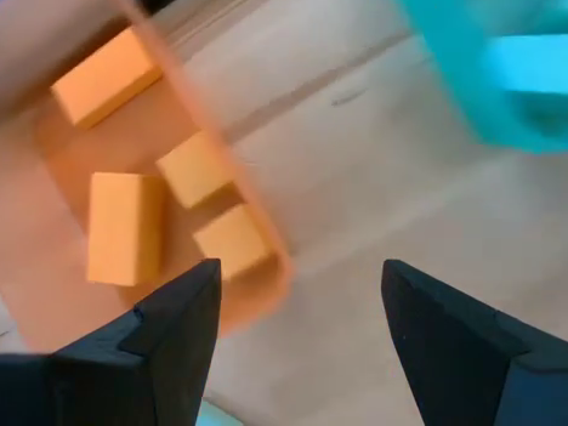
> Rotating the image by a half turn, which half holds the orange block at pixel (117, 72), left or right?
right
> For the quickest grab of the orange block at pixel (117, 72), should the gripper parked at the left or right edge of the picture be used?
left
